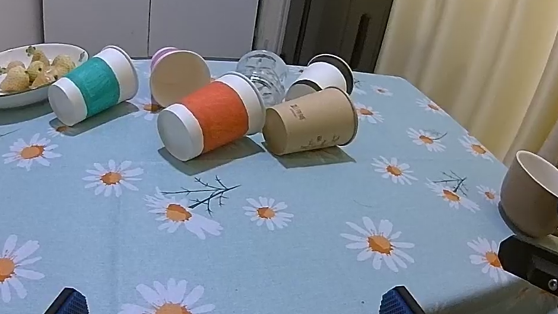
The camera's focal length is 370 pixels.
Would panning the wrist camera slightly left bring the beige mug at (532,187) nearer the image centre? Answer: No
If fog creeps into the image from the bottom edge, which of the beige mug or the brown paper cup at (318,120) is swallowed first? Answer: The beige mug
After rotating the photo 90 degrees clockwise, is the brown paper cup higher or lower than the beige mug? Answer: Higher
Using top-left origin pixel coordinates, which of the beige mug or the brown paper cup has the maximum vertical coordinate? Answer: The beige mug
